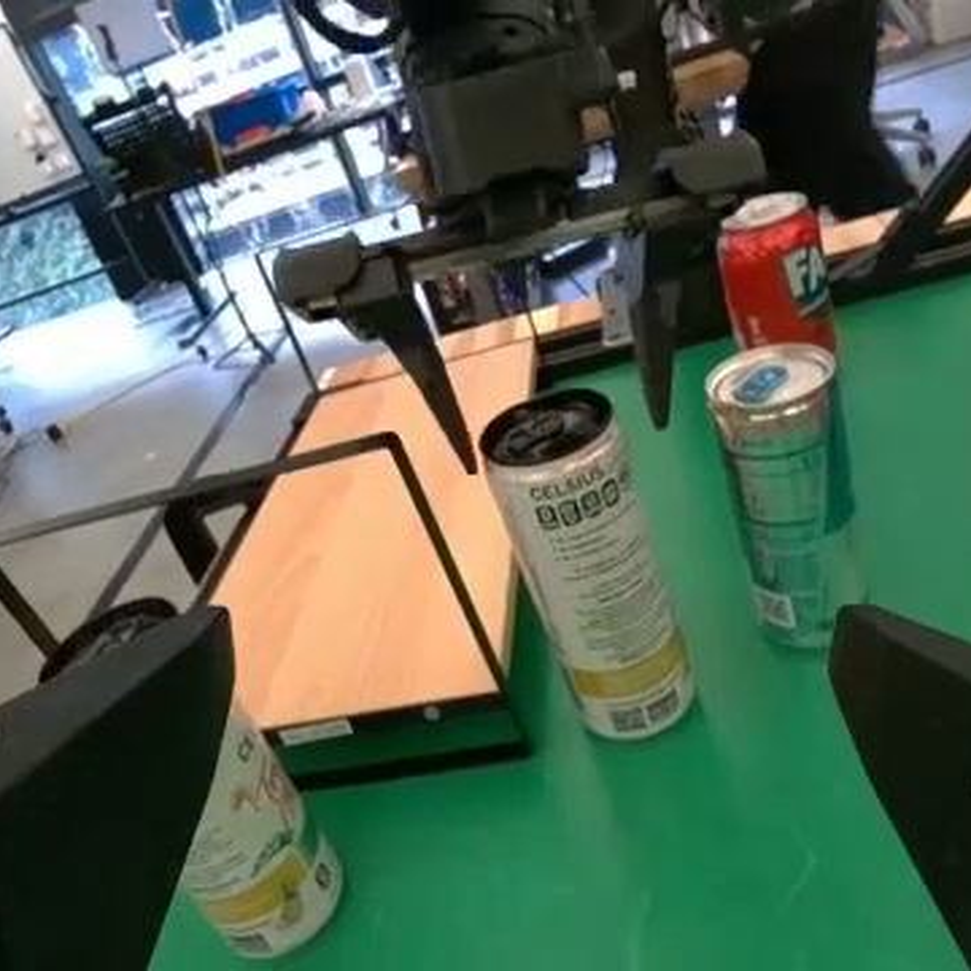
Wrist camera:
<question>compared to the silver can at x=772, y=387, is the red can at x=772, y=233 farther from or closer to the camera?</question>
<answer>farther</answer>
<question>Is the silver can at x=772, y=387 less than 80 millimeters wide from edge to edge? Write 1 for yes and 0 for no.</question>
<answer>1</answer>
<question>Toward the red can at x=772, y=233, does the silver can at x=772, y=387 need to move up or down in the image?</question>
<answer>up</answer>
<question>Identify the direction, left or right, in which the silver can at x=772, y=387 must move to be horizontally centred in the picture.</question>
<answer>left</answer>
